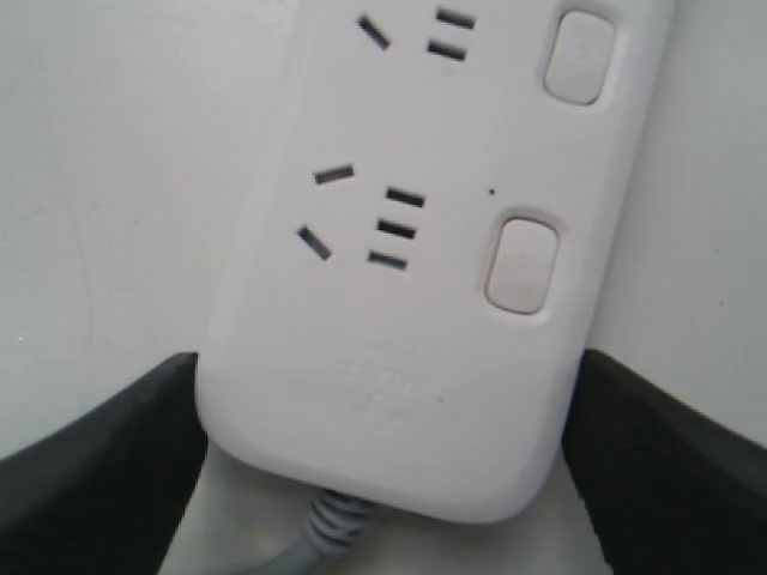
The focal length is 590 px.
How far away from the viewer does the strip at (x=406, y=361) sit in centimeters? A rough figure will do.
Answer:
11
